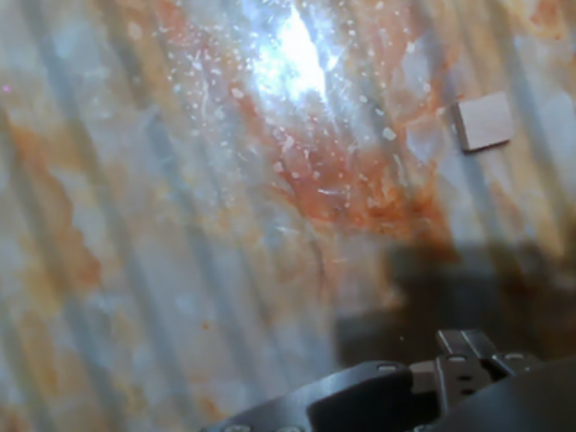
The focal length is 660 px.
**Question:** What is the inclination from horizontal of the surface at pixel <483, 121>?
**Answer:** 1°

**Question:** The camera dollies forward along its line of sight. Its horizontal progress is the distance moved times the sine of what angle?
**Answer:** 7°

